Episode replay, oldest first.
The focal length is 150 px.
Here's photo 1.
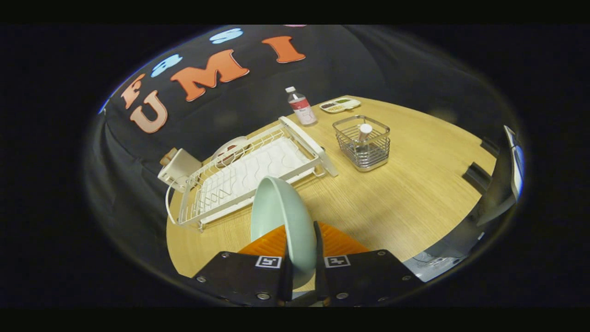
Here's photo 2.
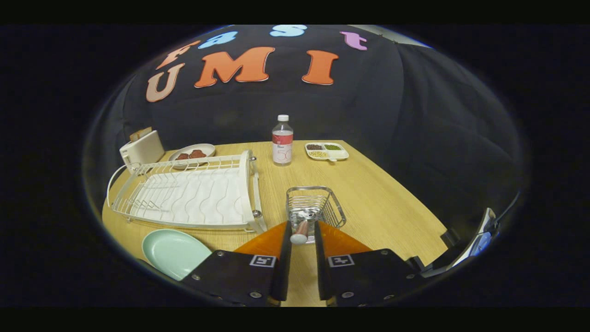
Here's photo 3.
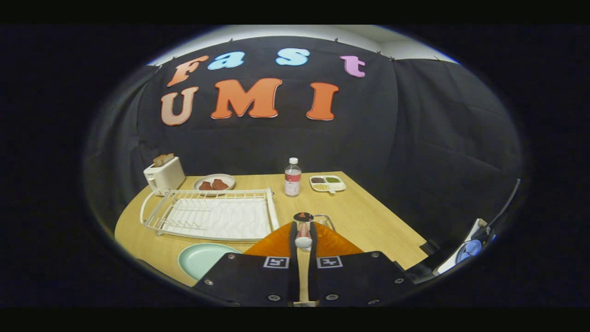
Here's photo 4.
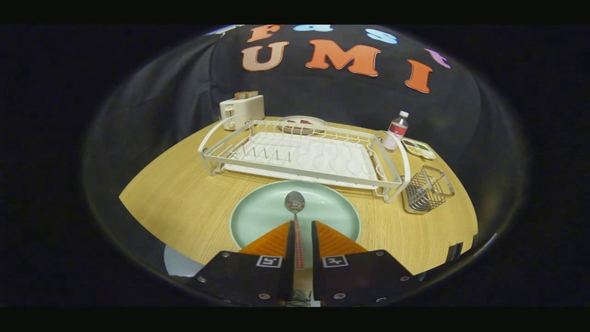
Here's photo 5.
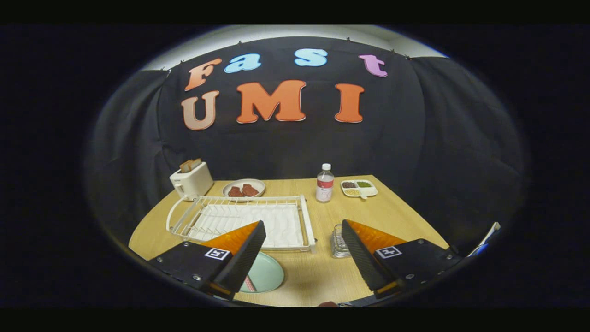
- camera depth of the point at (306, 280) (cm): 27
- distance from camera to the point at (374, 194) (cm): 61
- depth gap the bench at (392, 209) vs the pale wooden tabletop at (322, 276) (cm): 23
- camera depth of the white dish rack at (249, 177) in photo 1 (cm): 44
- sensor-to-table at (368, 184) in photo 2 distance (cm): 44
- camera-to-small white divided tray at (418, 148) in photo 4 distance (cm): 51
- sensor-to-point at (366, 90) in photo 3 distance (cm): 73
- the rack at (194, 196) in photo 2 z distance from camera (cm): 32
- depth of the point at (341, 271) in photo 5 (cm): 29
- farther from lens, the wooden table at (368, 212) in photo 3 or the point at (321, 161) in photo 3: point at (321, 161) in photo 3
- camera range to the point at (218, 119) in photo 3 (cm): 67
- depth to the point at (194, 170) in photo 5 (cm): 54
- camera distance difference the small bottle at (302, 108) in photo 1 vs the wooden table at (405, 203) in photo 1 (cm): 23
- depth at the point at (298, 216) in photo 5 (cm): 51
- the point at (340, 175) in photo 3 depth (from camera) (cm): 83
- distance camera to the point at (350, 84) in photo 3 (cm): 70
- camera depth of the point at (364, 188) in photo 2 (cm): 42
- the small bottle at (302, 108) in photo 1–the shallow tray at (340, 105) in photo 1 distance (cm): 20
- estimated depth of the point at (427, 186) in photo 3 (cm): 65
